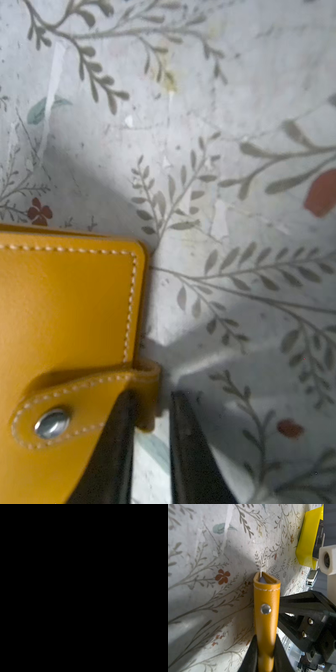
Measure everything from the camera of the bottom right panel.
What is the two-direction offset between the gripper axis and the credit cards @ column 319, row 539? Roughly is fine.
right 143 millimeters, up 65 millimeters
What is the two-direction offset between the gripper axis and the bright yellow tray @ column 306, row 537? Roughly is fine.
right 102 millimeters, up 72 millimeters
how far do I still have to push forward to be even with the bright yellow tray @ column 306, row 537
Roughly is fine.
199 millimeters
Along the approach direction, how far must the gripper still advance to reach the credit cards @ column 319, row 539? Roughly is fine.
213 millimeters
